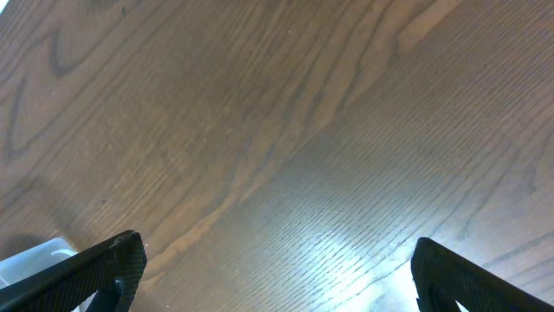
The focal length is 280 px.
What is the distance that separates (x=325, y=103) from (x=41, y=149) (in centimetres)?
35.2

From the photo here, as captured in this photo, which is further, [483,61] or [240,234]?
[240,234]

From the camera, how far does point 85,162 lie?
0.342m

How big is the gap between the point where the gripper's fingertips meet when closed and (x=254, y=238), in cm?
23.3

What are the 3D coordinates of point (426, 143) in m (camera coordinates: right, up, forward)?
(0.146, 0.011, 0.270)

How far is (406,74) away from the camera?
26.2 cm

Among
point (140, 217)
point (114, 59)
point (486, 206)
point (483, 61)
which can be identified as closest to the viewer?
point (483, 61)

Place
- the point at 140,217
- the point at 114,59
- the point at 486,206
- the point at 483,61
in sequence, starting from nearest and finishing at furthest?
the point at 483,61, the point at 486,206, the point at 114,59, the point at 140,217

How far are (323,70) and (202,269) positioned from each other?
0.265 metres

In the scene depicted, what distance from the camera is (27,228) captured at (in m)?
0.376

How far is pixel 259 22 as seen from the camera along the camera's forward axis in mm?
277

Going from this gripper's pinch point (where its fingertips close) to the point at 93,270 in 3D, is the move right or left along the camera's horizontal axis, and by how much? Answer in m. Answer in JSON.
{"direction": "left", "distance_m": 0.049}

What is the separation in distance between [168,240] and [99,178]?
0.113 metres

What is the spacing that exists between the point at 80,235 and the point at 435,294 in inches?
16.42

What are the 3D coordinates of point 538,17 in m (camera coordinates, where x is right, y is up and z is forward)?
(0.224, 0.116, 0.237)

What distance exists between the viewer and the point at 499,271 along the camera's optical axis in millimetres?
278

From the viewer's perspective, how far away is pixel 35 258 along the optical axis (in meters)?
0.350

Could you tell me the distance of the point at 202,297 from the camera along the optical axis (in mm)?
345

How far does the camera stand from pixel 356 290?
308mm

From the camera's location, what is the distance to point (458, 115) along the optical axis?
260 mm

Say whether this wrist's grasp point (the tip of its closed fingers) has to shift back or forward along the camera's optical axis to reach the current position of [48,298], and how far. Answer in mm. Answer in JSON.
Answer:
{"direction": "back", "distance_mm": 31}

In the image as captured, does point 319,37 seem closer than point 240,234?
Yes

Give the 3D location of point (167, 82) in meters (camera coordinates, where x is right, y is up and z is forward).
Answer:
(-0.117, 0.078, 0.305)

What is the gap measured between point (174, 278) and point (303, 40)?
31.5 cm

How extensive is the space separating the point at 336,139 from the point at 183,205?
0.624 ft

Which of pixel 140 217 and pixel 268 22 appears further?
pixel 140 217

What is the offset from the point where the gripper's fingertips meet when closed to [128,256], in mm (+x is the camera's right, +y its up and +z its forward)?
(-48, 1, -3)
